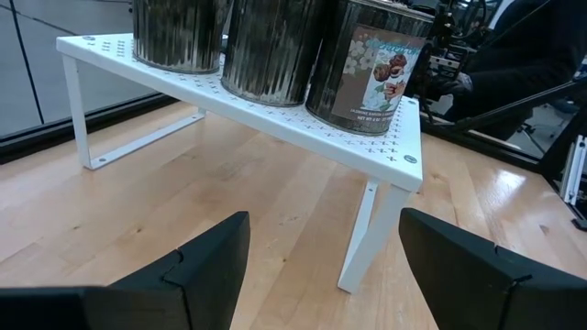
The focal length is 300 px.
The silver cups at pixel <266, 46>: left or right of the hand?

Left.

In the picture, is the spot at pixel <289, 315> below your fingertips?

Yes.

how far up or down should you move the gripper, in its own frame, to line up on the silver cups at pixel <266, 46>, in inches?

2.6 in up.

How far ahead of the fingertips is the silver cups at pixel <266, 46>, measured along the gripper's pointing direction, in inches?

5.2 in.

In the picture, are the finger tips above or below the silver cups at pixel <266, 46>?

Below.

